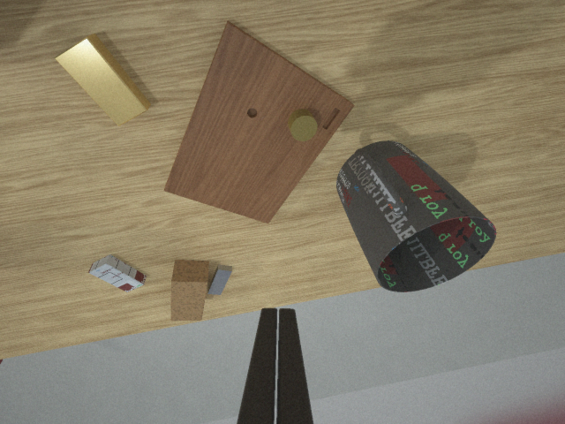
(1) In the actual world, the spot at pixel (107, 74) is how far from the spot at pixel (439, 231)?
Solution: ~31.2 cm
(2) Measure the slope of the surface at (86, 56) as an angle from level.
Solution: ~0 degrees
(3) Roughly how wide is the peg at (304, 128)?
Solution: ~2.3 cm
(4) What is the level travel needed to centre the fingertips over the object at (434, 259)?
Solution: ~14.8 cm
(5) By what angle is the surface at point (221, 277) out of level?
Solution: ~1 degree
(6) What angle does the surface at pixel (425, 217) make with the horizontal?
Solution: ~90 degrees
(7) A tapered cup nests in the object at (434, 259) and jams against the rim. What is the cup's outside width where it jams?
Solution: ~9.4 cm
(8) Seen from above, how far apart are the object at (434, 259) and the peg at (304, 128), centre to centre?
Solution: ~11.8 cm
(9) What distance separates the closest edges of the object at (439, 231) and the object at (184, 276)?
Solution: ~18.9 cm
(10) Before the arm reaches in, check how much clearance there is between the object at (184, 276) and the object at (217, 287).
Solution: ~0.4 cm
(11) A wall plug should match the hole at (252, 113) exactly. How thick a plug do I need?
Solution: ~0.8 cm
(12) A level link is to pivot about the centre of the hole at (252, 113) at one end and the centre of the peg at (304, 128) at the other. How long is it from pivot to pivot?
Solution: ~4.3 cm
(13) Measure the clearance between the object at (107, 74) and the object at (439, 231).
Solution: ~17.1 cm
